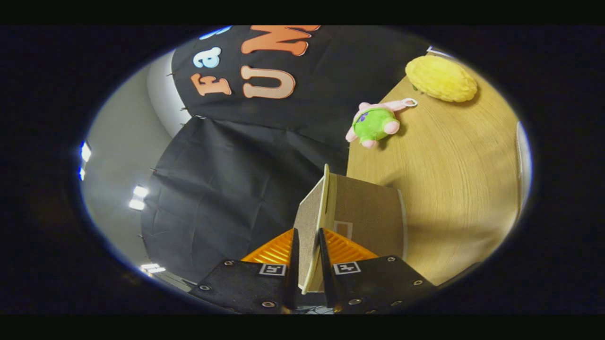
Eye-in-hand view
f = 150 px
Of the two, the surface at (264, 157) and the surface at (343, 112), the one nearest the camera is the surface at (343, 112).
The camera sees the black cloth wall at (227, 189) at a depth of 81.2 cm.
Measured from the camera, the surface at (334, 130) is 83.0 cm away.
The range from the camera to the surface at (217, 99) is 70.8 cm.
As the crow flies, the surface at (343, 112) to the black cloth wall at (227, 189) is 78.8 cm.
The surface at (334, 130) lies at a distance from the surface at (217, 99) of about 74.3 cm.
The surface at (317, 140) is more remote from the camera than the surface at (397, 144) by 62.6 cm.
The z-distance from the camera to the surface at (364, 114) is 35.5 cm.
